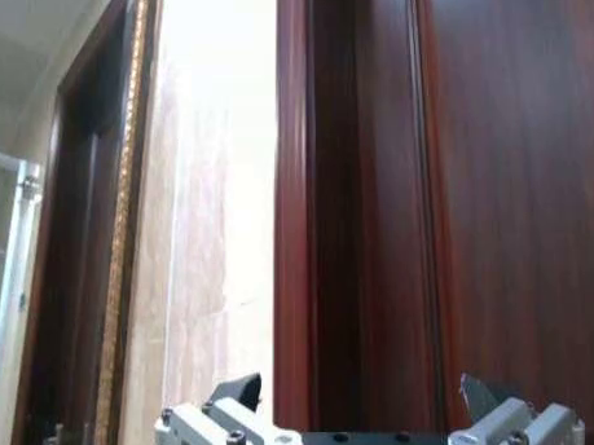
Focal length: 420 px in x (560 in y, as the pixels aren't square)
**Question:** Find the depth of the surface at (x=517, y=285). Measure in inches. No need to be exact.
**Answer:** about 16 inches

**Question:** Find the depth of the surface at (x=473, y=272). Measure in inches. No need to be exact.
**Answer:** about 18 inches

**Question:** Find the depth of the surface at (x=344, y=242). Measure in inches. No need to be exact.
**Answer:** about 23 inches

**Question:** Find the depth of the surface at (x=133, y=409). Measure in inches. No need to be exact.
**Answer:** about 31 inches

